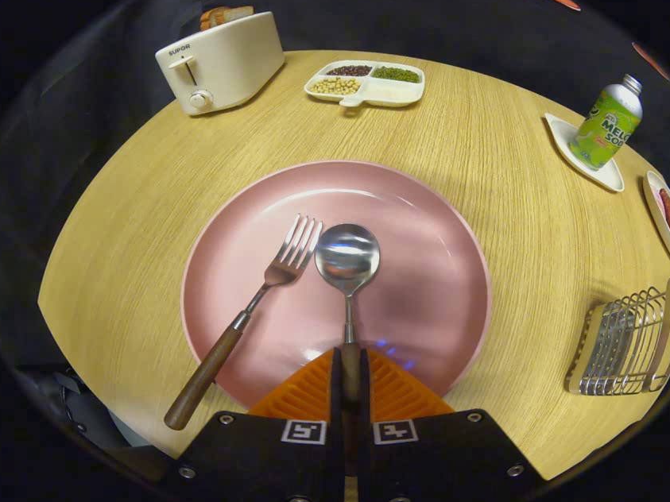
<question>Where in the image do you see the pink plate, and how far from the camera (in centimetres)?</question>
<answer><424, 269>, 17.8 centimeters</answer>
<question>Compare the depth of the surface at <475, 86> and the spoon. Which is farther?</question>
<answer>the surface at <475, 86></answer>
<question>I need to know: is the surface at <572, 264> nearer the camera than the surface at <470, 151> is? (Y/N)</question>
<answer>Y</answer>
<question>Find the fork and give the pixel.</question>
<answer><222, 348></answer>
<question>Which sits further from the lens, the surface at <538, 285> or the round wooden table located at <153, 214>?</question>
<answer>the round wooden table located at <153, 214></answer>
